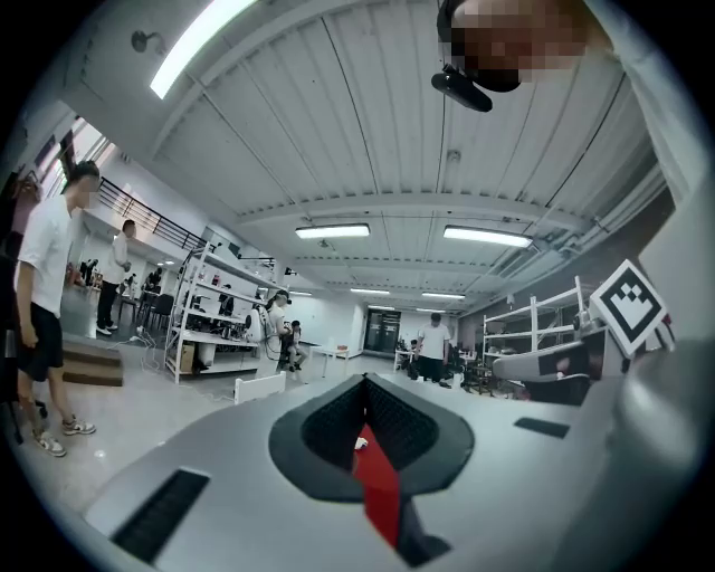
- Let me know the depth of the surface at (280, 156). Measure in feet. Digits only.
= 4.9
- Let me know the depth of the surface at (327, 301). Measure in feet. Digits only.
= 18.1
- Let me know the depth of the surface at (480, 220). Measure in feet. Digits only.
= 6.6
- Let me know the depth of the surface at (311, 202). Measure in feet. Digits only.
= 7.2
- Let me know the depth of the surface at (217, 210). Measure in feet. Digits only.
= 7.3
- Let me know the depth of the surface at (337, 183). Measure in feet. Digits only.
= 6.1
